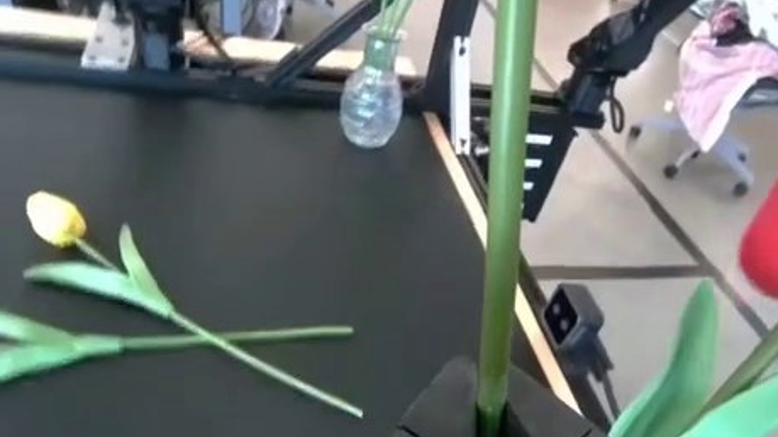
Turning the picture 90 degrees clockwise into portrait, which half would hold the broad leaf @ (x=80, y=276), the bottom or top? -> top
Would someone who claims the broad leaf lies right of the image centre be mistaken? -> yes
